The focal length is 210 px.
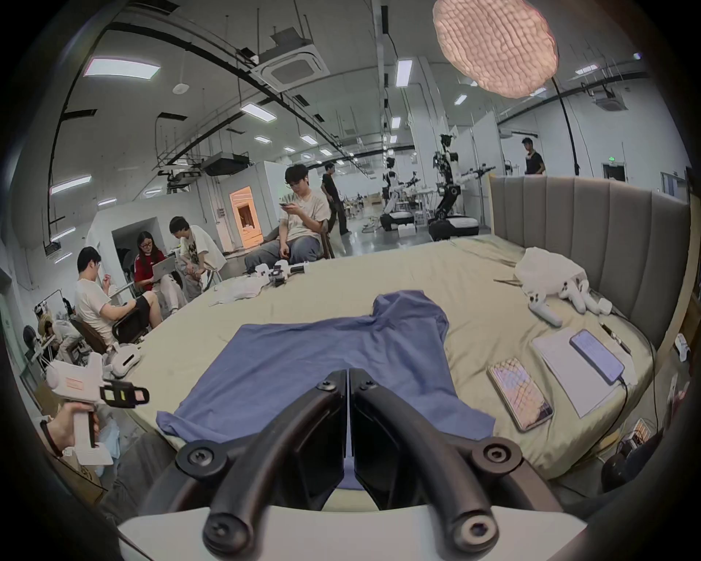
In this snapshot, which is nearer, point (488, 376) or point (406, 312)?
point (488, 376)

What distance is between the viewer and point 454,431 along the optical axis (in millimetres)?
223

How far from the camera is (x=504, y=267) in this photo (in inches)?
26.15

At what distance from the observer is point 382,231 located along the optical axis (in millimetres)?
4411

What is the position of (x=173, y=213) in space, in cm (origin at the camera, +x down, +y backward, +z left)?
(-239.7, -538.5, 630.6)

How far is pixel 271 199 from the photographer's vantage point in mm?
6755

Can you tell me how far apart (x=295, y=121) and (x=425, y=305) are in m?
8.16

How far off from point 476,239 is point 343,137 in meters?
8.21

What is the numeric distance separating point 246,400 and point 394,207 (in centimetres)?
447.0

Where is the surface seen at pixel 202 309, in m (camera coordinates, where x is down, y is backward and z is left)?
(0.156, -0.933, 0.802)

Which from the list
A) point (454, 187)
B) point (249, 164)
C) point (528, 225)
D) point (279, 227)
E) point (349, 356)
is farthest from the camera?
point (249, 164)

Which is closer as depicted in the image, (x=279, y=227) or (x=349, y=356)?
(x=349, y=356)

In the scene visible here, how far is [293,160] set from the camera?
7.35 m

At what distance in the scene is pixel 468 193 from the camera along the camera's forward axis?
3430 mm

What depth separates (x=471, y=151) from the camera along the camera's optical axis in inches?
106.93

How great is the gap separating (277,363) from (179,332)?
0.67 m

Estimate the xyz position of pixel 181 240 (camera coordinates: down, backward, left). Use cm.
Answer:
(-46.0, -183.4, 194.0)

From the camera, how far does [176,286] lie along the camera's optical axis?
5.688 ft

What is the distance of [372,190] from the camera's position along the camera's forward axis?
24.185ft

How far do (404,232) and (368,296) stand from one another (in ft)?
10.32

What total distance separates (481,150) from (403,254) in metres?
2.86

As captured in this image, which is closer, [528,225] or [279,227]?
[528,225]

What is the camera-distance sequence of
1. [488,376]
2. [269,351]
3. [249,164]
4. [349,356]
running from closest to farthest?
1. [488,376]
2. [349,356]
3. [269,351]
4. [249,164]
